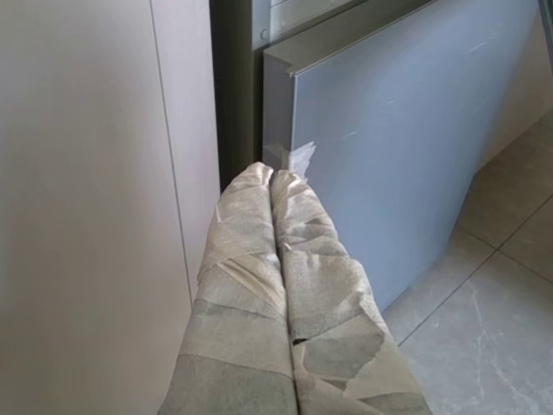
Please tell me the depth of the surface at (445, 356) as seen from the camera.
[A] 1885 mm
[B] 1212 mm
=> [B]
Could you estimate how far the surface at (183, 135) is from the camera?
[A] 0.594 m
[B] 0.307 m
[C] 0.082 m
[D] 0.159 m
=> [A]
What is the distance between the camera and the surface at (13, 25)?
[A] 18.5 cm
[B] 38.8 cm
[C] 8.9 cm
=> [B]
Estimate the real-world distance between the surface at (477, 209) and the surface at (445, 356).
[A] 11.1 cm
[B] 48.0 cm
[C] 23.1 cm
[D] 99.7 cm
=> [B]
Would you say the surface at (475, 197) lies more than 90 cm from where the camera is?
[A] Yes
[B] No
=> [A]
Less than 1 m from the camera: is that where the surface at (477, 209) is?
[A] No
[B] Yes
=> [A]
